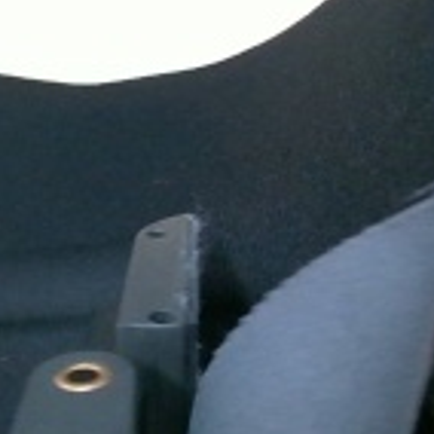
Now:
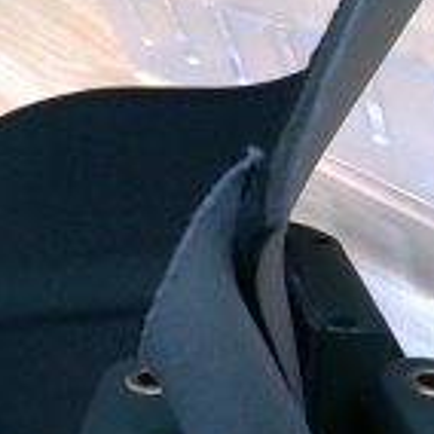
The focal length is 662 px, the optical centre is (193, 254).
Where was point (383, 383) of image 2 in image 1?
on the gripper
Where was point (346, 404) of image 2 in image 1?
on the gripper
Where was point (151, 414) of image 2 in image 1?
on the gripper
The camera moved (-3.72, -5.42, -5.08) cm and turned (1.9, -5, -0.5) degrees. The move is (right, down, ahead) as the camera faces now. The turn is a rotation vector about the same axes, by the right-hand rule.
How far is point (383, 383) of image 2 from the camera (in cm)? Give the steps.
In image 1: it moves with the camera, so can't triangulate
Depth by eye ≈ 7.4 cm
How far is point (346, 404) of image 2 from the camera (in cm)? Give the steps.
In image 1: it moves with the camera, so can't triangulate
Depth by eye ≈ 8.0 cm
